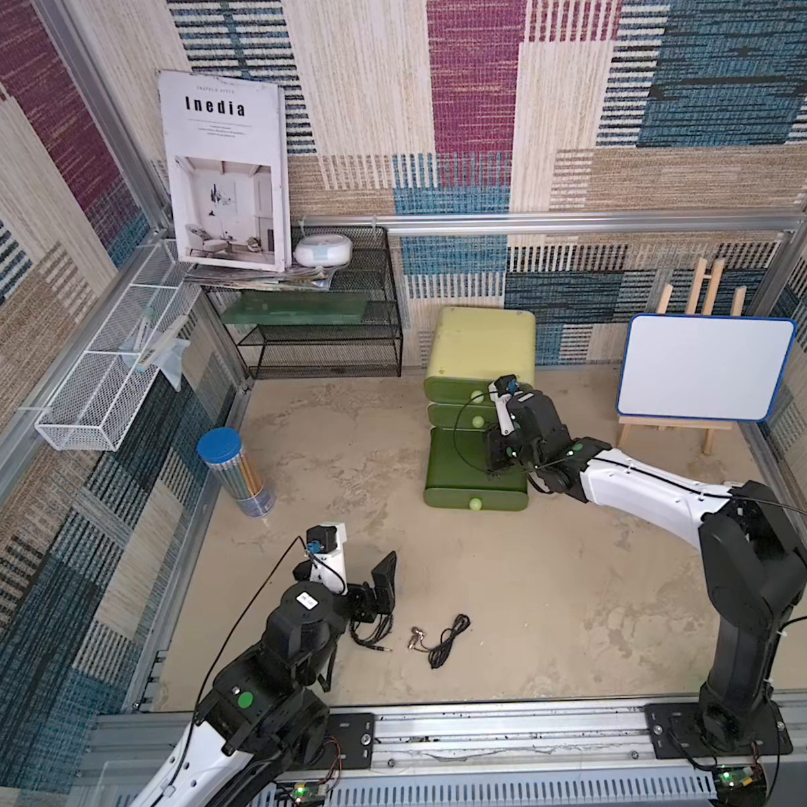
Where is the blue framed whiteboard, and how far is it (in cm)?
(674, 358), 99.3 cm
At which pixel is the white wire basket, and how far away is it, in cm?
(93, 411), 71.1 cm
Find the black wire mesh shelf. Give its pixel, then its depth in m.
(323, 260), 0.880 m
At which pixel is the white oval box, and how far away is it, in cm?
(320, 250), 87.6 cm
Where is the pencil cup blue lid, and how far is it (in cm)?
(221, 448), 85.4 cm
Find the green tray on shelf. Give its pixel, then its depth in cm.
(251, 308), 100.0 cm
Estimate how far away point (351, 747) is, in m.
0.742
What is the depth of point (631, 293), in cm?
112.1
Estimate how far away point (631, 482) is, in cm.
60.1
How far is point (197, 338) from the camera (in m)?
1.084
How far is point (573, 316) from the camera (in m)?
1.167
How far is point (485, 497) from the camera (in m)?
0.968
